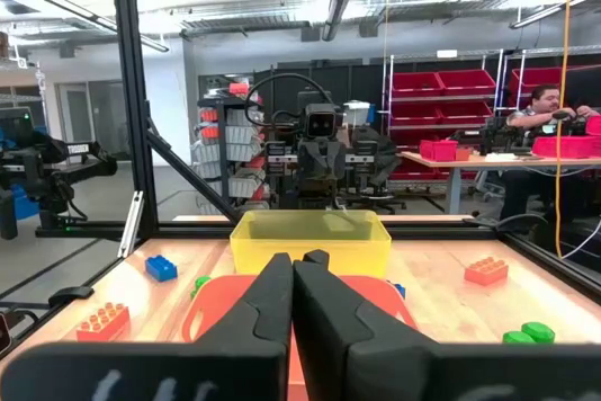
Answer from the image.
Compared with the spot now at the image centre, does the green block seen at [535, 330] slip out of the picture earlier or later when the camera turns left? earlier
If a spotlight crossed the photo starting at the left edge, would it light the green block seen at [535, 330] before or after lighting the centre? after
